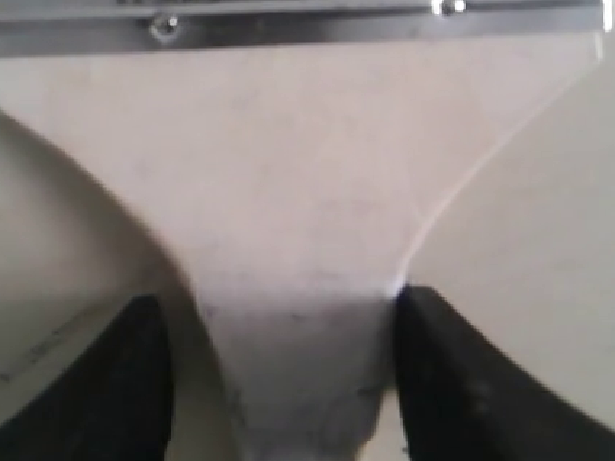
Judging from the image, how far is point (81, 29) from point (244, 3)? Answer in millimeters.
Around 24 millimeters.
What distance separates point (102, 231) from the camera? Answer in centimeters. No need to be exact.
12 centimeters, roughly.
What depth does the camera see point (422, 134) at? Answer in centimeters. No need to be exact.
Depth: 11 centimeters.
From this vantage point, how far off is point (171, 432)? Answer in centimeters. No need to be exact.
Close to 12 centimeters.
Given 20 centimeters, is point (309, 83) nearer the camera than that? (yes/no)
Yes
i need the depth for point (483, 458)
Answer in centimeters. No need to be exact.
Somewhere near 8 centimeters.
